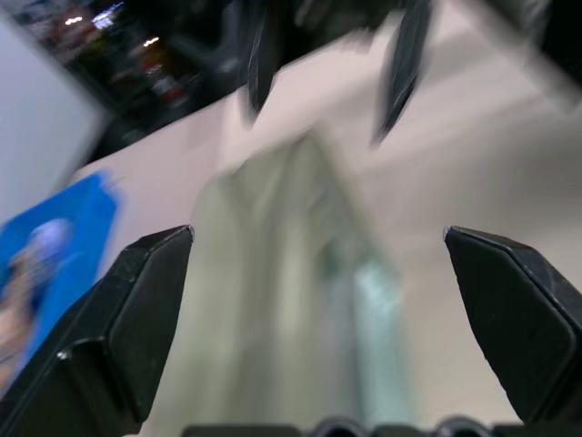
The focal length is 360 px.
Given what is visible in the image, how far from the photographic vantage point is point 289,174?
422 millimetres

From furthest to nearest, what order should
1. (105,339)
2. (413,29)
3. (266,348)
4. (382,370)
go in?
1. (266,348)
2. (382,370)
3. (413,29)
4. (105,339)

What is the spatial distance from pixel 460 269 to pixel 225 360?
261mm

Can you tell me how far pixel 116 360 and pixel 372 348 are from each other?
229 mm

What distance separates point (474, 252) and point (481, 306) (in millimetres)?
13

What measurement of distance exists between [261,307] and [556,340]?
0.923ft

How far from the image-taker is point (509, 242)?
82 millimetres

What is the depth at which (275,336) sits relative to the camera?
302mm

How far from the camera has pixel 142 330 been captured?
0.068m

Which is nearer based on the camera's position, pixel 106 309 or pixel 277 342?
pixel 106 309

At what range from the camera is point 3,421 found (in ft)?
0.161

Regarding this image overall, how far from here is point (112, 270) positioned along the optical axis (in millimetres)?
72

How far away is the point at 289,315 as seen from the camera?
1.011 feet

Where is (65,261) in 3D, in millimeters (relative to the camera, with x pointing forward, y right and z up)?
(450, -288, -52)

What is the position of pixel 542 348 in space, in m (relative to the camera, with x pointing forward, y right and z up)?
(0.065, 0.046, -0.023)

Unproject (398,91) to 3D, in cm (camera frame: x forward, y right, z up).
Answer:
(14.3, 4.3, 5.2)

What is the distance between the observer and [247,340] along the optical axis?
0.312m

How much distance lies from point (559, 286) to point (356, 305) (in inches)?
8.91

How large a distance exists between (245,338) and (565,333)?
282mm

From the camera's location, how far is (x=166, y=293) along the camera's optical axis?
0.080 m

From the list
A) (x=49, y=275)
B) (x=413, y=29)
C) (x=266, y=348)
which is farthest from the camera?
(x=49, y=275)

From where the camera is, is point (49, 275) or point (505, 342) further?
point (49, 275)

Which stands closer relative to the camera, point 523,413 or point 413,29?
point 523,413
